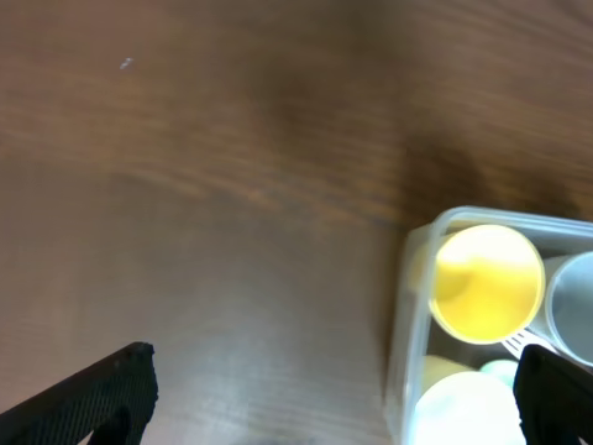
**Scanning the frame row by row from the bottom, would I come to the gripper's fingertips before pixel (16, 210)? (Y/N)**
Y

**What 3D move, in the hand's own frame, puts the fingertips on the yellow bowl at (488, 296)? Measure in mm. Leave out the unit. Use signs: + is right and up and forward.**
[117, -106, 172]

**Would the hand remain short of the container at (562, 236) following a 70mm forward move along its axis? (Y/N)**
Y

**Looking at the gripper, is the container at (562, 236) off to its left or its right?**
right

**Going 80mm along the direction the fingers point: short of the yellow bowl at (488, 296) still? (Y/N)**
Y

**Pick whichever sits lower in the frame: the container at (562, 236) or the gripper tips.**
the gripper tips

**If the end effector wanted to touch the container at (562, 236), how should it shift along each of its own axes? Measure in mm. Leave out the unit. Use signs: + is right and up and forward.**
[158, -56, 170]

